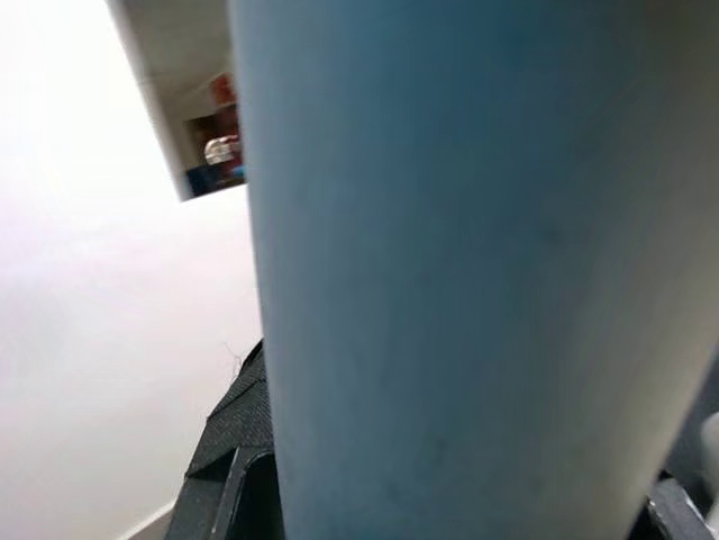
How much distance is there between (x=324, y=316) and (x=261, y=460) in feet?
0.078

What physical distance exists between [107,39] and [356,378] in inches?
37.44

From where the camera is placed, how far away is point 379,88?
0.045 metres

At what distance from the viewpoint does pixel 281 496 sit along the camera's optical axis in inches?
2.49

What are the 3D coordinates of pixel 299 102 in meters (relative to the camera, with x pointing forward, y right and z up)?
(0.049, -0.007, 0.018)

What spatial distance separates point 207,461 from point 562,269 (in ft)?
0.179

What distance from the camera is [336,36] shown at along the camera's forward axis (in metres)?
0.044

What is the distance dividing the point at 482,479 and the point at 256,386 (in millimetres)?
36

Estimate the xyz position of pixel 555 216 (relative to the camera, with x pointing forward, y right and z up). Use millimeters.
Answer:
(45, 19, 5)

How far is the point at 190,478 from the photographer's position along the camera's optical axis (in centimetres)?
6.6

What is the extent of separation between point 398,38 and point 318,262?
0.084 ft

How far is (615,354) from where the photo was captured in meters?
0.054

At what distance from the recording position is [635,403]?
0.189 ft

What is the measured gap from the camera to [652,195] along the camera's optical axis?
0.155 ft

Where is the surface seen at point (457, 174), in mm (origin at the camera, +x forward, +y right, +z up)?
(43, 9, 9)

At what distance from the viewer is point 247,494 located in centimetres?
6.1

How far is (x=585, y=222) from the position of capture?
0.153 feet

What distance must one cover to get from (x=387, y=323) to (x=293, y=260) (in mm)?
14
